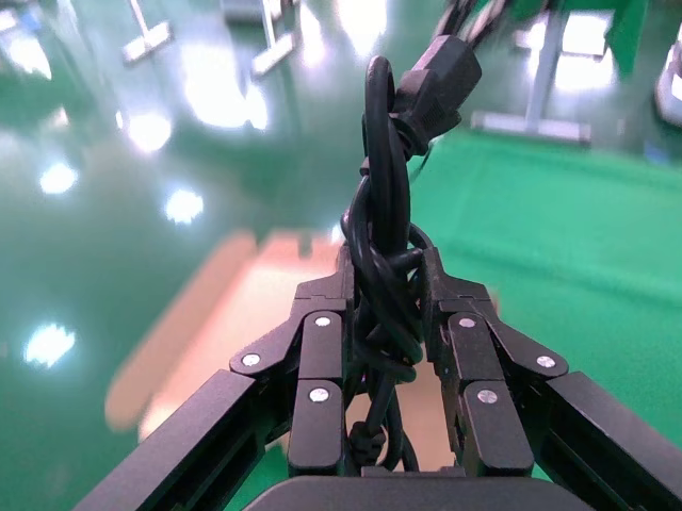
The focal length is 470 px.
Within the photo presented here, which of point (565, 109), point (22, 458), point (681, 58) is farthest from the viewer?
point (565, 109)

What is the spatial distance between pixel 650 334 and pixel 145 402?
597 millimetres

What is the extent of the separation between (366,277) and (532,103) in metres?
2.087

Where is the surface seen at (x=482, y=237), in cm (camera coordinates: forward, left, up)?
(67.5, -20.8, 2.6)

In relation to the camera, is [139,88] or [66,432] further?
[139,88]

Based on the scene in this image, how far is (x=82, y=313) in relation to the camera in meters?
0.629

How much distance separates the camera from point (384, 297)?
0.150 metres

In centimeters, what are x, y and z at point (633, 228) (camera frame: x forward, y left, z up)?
(66.4, -43.3, 4.0)

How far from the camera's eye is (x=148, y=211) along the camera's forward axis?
0.765 meters

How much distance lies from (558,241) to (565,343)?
0.583 feet

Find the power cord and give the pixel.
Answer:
(385, 213)

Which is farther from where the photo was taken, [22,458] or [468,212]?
[468,212]

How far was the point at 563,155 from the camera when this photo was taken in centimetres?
80.0

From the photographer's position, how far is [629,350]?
0.527 metres

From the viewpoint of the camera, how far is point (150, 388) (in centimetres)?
53.7

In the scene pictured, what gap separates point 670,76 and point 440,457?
224.8 cm

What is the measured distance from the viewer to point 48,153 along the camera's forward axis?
2.962 ft

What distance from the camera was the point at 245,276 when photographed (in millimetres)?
642
